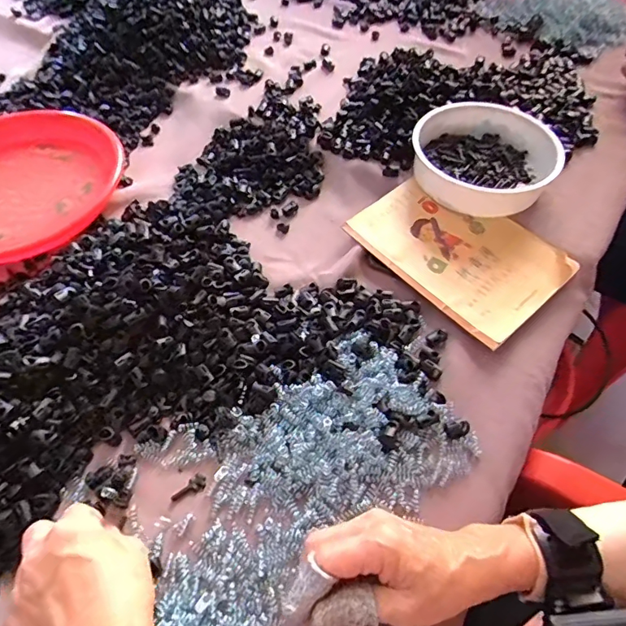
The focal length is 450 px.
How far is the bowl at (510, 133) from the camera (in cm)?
53.6
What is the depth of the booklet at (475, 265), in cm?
48.8
